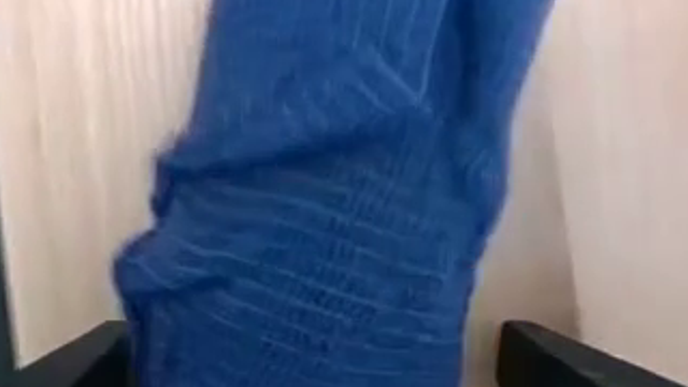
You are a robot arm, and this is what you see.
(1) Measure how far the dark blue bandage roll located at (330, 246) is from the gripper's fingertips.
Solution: 0.033 m
